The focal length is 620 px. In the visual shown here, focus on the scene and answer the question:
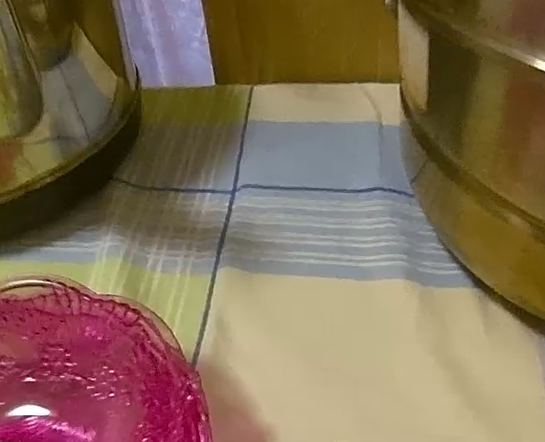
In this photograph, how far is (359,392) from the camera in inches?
11.16

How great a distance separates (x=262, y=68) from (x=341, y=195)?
0.520 feet

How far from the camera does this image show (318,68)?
1.604 ft

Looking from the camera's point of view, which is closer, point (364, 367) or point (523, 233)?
point (523, 233)

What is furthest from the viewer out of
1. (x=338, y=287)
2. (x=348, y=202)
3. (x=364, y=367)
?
(x=348, y=202)

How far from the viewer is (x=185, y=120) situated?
46.7 cm

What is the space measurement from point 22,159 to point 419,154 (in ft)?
0.725

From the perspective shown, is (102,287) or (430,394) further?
(102,287)

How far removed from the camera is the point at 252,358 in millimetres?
302

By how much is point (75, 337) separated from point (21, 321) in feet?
0.103

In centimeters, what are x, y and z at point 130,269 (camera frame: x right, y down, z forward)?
(-8.1, 2.7, 35.3)

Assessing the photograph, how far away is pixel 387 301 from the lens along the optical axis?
0.322 metres

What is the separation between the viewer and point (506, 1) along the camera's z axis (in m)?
0.216

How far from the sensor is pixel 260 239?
365 mm

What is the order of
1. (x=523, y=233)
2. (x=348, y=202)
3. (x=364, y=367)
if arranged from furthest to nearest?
(x=348, y=202)
(x=364, y=367)
(x=523, y=233)

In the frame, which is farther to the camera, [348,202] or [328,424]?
[348,202]

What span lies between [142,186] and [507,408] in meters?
0.266

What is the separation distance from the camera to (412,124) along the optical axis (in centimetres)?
31.5

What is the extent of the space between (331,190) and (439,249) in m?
0.080

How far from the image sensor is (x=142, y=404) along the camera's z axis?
238mm

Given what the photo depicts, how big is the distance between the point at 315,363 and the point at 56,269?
166 millimetres

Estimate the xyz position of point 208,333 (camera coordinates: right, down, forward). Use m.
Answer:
(-0.032, 0.057, 0.315)

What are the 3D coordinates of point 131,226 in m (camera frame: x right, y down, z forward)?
(-0.087, 0.003, 0.381)
